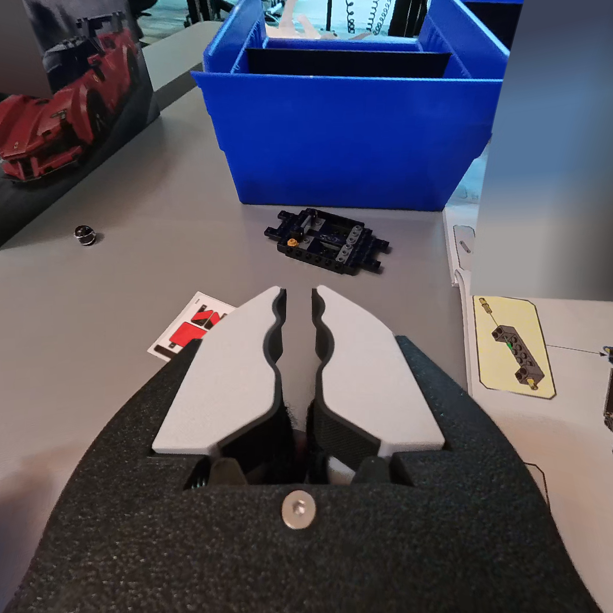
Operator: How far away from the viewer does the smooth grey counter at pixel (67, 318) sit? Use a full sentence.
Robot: The estimated depth of the smooth grey counter at pixel (67, 318) from the camera is 19.1 cm.
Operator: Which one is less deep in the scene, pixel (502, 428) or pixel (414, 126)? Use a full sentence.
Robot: Comparing pixel (502, 428) and pixel (414, 126), the smaller distance from the camera belongs to pixel (502, 428).
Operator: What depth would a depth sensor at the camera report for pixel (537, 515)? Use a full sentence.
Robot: Pixel (537, 515) is at a depth of 5.2 cm.
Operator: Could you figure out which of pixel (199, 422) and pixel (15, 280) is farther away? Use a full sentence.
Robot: Of the pair pixel (199, 422) and pixel (15, 280), the one farther out is pixel (15, 280).
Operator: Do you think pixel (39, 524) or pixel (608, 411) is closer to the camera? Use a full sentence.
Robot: Looking at pixel (39, 524) and pixel (608, 411), the camera sits closer to pixel (39, 524).
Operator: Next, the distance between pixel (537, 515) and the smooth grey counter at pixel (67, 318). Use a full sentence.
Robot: The vector from pixel (537, 515) to the smooth grey counter at pixel (67, 318) has a length of 24.8 cm.
